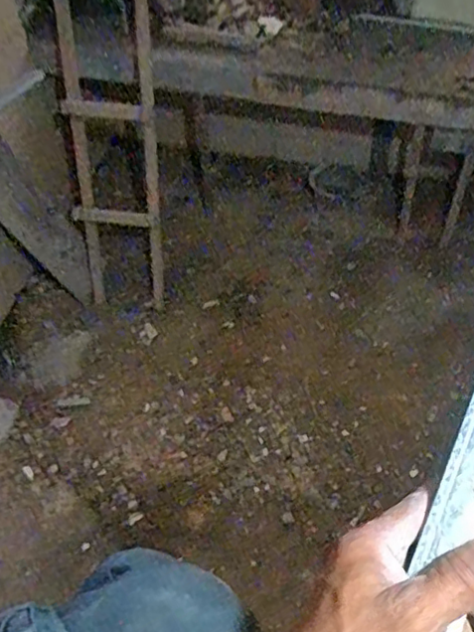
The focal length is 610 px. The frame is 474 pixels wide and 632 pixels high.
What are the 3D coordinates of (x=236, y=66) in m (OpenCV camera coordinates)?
(0.008, -1.030, 2.795)

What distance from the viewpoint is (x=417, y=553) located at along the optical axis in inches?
10.90

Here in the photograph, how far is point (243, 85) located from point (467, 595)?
2.801 m

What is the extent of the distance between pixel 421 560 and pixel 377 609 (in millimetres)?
43

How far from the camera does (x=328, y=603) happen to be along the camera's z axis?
0.256 metres

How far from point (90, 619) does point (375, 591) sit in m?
0.185

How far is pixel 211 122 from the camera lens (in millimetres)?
2807

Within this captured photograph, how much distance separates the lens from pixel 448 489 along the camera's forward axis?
289mm

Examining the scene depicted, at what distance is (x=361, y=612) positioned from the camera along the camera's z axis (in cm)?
24.5

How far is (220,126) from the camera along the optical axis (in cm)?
282.5

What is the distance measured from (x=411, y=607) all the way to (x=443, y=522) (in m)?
0.054

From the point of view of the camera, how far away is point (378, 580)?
25.5 centimetres

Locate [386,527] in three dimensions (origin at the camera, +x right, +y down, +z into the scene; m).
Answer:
(0.073, 0.103, 0.283)

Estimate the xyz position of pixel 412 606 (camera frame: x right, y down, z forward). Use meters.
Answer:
(0.074, 0.122, 0.238)

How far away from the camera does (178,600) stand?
0.346m

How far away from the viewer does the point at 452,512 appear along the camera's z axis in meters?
0.279
